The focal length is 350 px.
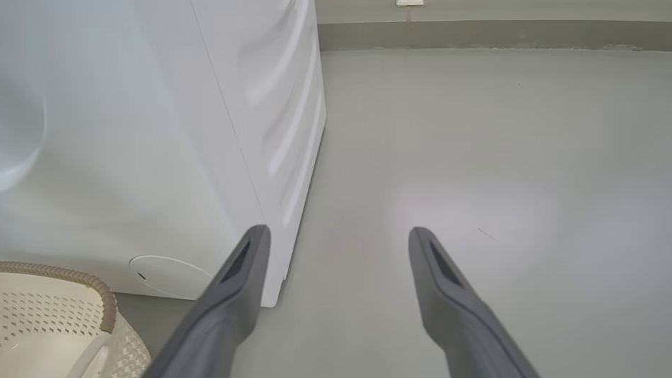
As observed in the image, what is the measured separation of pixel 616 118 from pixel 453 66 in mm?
334

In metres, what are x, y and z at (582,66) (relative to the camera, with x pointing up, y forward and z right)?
(0.272, 0.766, 0.550)

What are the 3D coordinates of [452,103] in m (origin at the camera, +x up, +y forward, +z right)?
(0.173, 0.707, 0.236)

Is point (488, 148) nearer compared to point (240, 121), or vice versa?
point (240, 121)

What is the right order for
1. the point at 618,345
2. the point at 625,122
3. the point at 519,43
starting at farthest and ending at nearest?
the point at 519,43, the point at 625,122, the point at 618,345

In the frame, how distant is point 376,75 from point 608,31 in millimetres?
553

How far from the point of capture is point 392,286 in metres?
0.449

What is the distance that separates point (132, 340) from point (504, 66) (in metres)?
0.854

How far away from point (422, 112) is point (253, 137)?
45.8 cm

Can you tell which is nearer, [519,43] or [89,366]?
[89,366]

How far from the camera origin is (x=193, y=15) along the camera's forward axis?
217mm

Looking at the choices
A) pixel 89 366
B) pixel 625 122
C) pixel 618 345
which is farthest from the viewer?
pixel 625 122

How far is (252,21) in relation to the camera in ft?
0.999

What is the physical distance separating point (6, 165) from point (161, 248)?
15.5cm

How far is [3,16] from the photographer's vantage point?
19.7cm

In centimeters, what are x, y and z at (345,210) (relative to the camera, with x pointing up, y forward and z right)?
(-3.3, 54.1, 1.6)

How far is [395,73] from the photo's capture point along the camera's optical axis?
80.3 centimetres

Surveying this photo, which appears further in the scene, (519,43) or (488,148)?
(519,43)

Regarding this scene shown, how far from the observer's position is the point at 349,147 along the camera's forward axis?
0.640m

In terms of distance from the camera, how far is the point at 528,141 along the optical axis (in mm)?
614

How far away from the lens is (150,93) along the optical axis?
20.7 centimetres

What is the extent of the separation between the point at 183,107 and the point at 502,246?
42.9cm

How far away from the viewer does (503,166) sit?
0.578 metres
